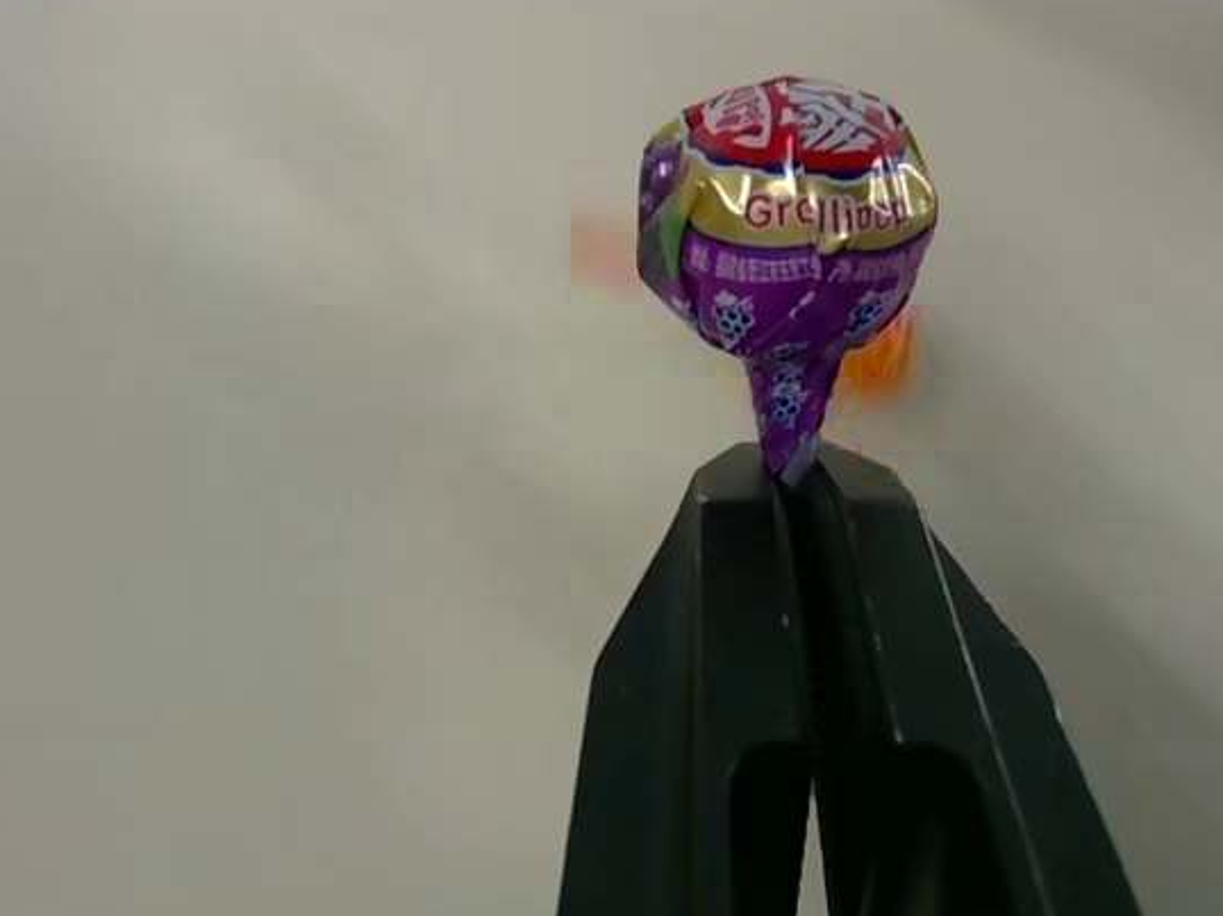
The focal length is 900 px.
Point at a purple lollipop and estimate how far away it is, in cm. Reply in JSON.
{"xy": [789, 230], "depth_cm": 8.0}
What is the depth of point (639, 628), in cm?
7.0
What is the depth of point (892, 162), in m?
0.09
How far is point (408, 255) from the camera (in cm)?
16.9
